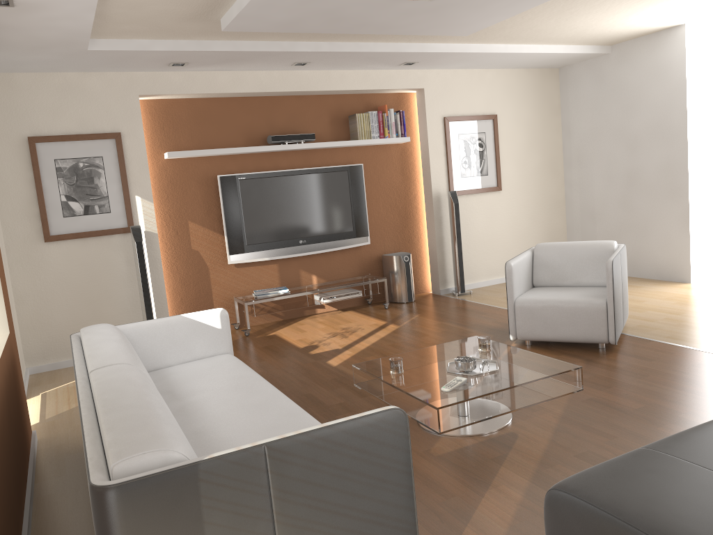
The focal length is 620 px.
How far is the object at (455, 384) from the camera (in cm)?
307.9
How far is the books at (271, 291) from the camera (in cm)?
618.7
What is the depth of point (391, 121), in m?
6.769
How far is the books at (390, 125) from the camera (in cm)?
678.6
